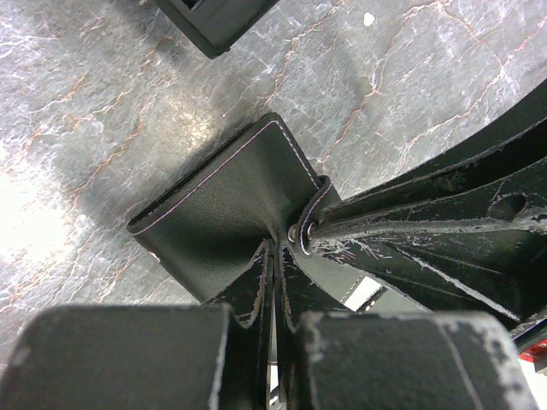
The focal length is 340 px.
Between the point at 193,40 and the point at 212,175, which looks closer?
the point at 193,40

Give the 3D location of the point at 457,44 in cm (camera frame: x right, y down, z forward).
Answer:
(11.4, -10.3, 21.2)

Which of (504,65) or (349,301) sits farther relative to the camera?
(504,65)

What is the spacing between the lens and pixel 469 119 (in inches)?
9.13

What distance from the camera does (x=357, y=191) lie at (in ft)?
0.640

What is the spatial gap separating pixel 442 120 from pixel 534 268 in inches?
5.31

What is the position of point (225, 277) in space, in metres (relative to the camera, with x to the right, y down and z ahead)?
(-0.024, 0.032, 0.149)

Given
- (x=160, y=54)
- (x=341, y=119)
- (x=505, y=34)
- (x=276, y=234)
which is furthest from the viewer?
(x=505, y=34)

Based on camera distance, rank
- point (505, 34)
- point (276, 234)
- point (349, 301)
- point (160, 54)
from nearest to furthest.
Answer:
point (160, 54) < point (276, 234) < point (349, 301) < point (505, 34)

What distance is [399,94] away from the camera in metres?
0.196

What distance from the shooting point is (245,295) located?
0.086 metres

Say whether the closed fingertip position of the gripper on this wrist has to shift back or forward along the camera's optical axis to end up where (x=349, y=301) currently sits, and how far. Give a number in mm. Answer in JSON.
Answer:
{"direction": "forward", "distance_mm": 61}

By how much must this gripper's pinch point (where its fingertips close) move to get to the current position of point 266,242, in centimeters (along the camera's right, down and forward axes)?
(-0.3, -0.4, -0.5)

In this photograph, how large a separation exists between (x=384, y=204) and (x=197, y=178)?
0.247 feet

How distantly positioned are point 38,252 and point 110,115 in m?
0.058

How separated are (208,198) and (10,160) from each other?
6.9cm

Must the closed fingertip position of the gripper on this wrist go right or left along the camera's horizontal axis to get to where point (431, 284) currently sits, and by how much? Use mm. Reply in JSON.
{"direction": "right", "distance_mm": 64}

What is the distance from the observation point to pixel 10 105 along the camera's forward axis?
11.3 centimetres

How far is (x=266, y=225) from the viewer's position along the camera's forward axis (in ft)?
0.499

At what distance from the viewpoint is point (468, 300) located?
131 mm

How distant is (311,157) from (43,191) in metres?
0.118

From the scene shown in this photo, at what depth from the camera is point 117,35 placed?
12.3cm

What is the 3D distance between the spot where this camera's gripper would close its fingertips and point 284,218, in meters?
0.016

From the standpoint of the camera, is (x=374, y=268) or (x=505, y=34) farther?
(x=505, y=34)

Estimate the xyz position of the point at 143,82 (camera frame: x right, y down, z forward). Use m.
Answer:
(-0.053, -0.049, 0.131)

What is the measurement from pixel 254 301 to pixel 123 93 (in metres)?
0.097

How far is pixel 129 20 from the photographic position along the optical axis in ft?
0.408
